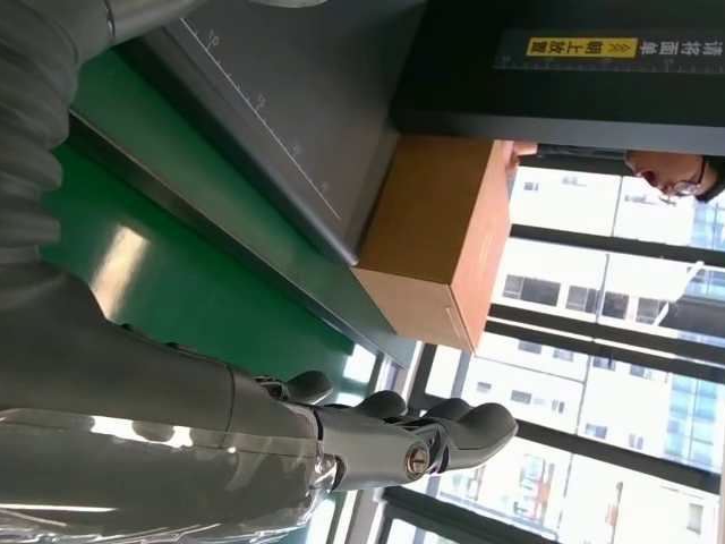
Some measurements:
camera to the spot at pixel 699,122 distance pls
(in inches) approx. 14.9 in
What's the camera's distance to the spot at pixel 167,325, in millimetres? approx. 375 mm
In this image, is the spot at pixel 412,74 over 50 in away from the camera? no
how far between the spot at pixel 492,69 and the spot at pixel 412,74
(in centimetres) approx. 7.7 cm
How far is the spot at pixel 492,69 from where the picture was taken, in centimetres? approx. 45.1 cm
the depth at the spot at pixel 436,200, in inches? approx. 19.2 in
